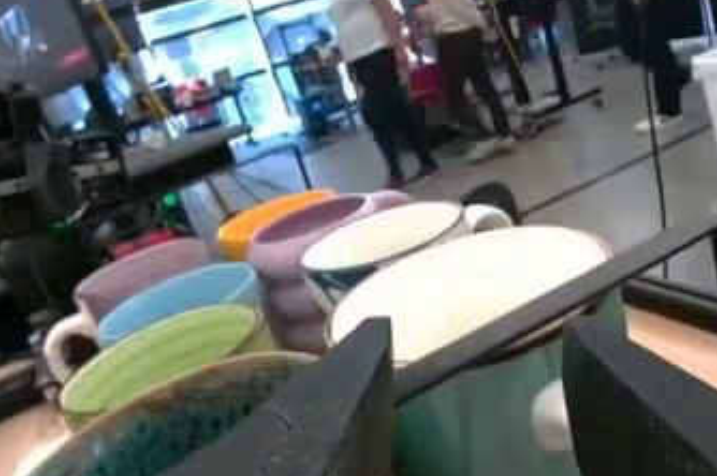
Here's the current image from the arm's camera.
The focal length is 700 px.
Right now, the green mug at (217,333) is 241 millimeters from the gripper tips.
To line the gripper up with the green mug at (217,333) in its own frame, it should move 105 millimeters left and 107 millimeters down.
